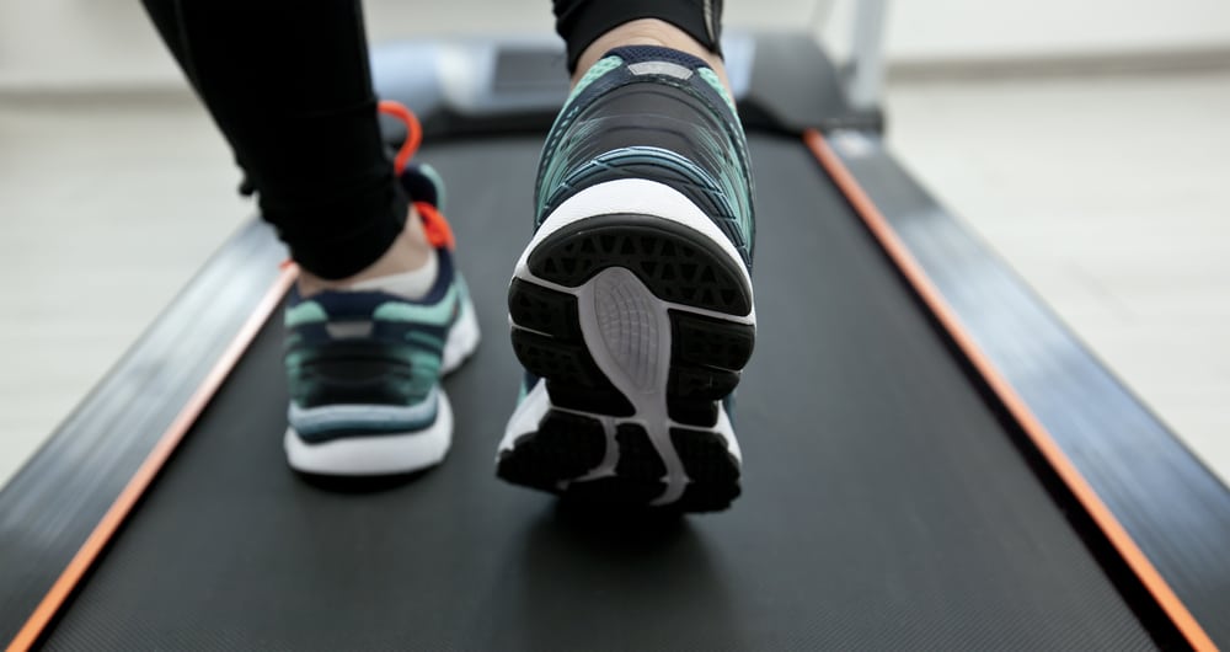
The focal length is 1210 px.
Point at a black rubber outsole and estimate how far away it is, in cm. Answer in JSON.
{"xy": [598, 395], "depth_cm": 61.0}
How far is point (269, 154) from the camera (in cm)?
65.7
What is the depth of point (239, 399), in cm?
89.6
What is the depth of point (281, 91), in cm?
63.6
